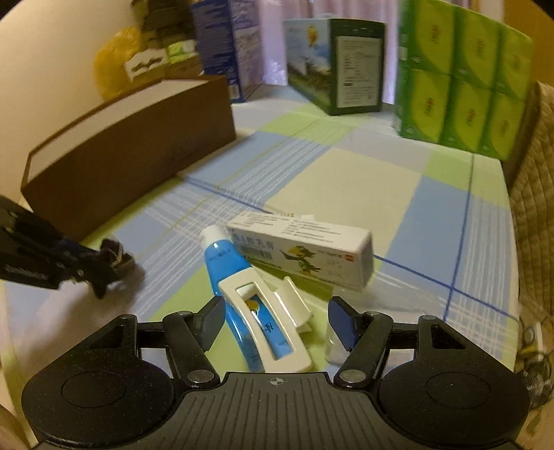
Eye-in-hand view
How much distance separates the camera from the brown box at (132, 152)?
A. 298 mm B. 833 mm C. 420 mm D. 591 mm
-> A.
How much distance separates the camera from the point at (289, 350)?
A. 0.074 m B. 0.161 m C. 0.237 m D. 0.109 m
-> B.
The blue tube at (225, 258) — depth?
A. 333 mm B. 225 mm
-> B.
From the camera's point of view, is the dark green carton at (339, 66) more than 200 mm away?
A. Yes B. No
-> A.
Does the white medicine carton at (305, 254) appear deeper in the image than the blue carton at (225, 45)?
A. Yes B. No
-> B.
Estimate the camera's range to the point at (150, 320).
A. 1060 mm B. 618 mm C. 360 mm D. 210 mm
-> D.
